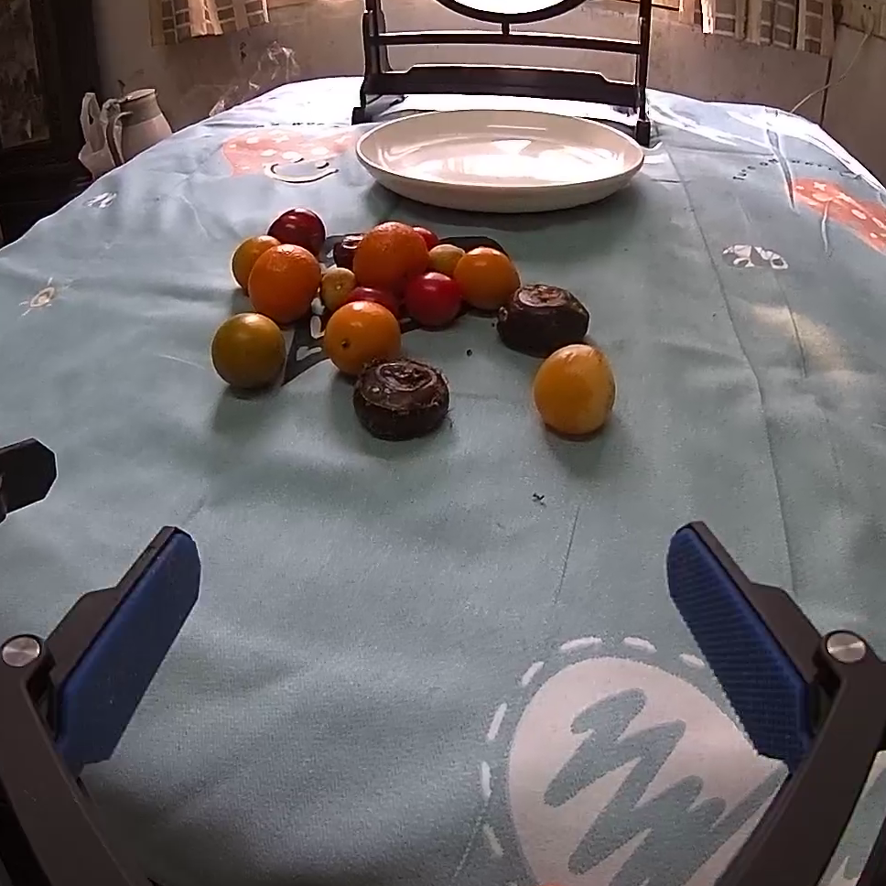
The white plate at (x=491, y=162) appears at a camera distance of 20 inches.
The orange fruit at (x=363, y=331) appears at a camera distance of 10 inches.
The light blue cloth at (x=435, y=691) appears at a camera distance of 6 inches.
